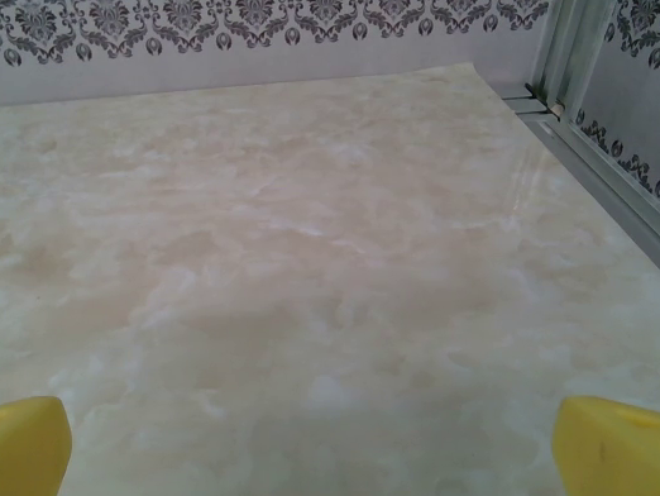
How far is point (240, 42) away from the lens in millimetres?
412

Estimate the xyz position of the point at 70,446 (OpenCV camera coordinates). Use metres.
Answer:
(-0.050, 0.038, 0.095)

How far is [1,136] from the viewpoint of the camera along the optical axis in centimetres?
37.4

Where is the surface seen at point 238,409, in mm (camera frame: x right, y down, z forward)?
(-39, 68, 211)

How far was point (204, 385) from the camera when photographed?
0.22 m

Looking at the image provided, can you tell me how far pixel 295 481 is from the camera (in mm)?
190

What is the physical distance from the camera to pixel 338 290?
0.26 meters

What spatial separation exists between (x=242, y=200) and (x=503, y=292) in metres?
0.17

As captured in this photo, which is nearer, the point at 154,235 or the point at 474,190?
the point at 154,235

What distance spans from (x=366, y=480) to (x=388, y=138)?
0.25 meters

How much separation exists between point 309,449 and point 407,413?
4.4 centimetres

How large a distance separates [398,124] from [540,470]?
10.65 inches

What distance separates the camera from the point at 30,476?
8.1cm

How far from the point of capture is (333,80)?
449mm

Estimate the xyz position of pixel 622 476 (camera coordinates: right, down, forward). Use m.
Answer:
(0.044, 0.035, 0.077)

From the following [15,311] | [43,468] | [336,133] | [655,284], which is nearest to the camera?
[43,468]

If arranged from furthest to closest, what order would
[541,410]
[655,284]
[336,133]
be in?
[336,133], [655,284], [541,410]

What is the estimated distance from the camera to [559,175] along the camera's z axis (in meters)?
0.34

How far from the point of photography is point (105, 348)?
0.23 metres

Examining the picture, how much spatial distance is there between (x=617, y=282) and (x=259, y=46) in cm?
32.1

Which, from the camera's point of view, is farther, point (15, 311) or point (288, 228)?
point (288, 228)

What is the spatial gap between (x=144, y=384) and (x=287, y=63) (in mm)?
309
